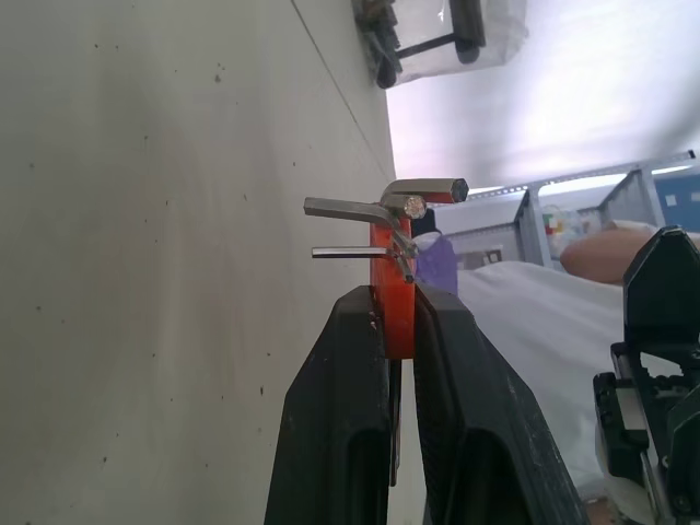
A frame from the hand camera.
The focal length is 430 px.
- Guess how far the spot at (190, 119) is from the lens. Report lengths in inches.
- Somewhere near 4.4 inches.
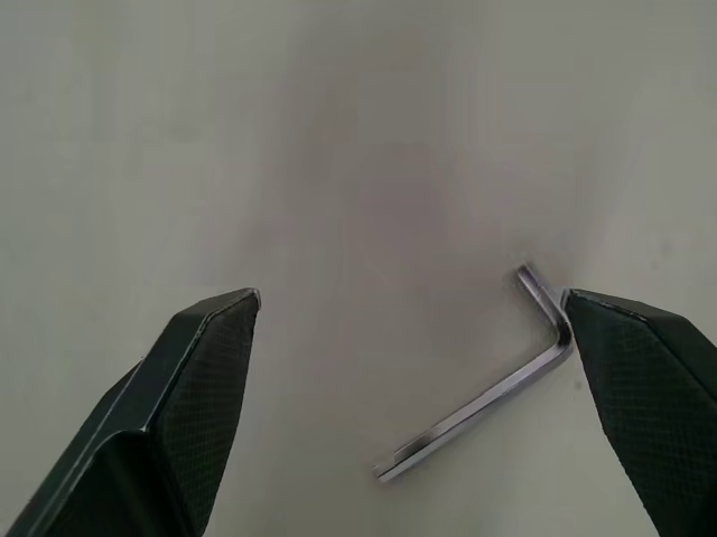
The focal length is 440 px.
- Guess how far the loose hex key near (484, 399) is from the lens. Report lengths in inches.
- Somewhere near 4.9 inches.
